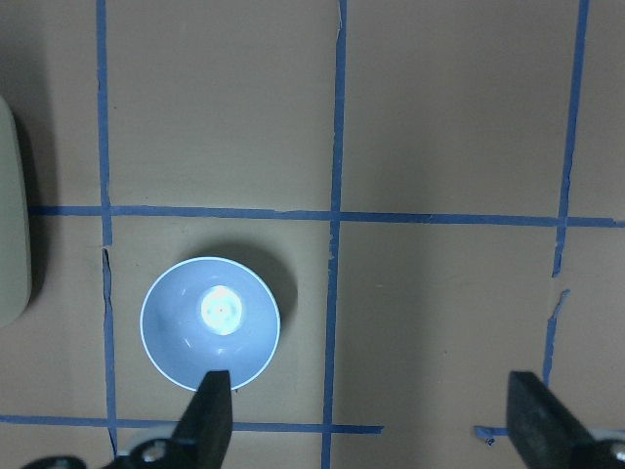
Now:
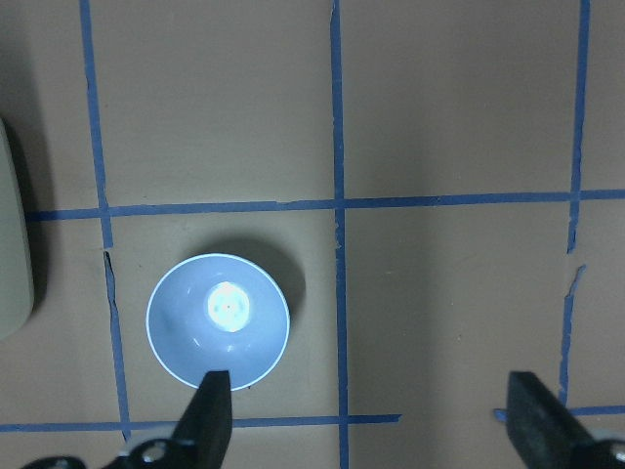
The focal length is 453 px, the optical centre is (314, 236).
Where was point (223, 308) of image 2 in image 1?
[215, 311]
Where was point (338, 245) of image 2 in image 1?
[331, 256]
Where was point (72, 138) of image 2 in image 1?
[80, 136]
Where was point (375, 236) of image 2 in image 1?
[368, 250]
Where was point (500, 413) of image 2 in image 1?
[480, 431]
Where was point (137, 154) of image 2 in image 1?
[142, 156]
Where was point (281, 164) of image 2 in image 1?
[281, 174]
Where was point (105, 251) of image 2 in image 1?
[104, 249]
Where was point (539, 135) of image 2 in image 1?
[531, 161]
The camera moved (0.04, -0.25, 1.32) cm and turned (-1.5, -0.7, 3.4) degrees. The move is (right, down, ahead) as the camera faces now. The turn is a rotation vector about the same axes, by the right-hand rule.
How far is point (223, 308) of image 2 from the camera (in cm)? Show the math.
In image 1: (215, 311)
Lens distortion: small
Corrected for the turn = (215, 311) rotated by (1.5, 0.7, -3.4) degrees = (225, 304)
Parallax in y = 304 - 308 = -4 px, too small to triangulate
Estimated depth: about 47.9 cm
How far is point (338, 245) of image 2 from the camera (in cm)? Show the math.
In image 1: (331, 256)
Lens distortion: small
Corrected for the turn = (331, 256) rotated by (1.5, 0.7, -3.4) degrees = (337, 243)
Parallax in y = 243 - 245 = -2 px, too small to triangulate
Estimated depth: about 47.4 cm
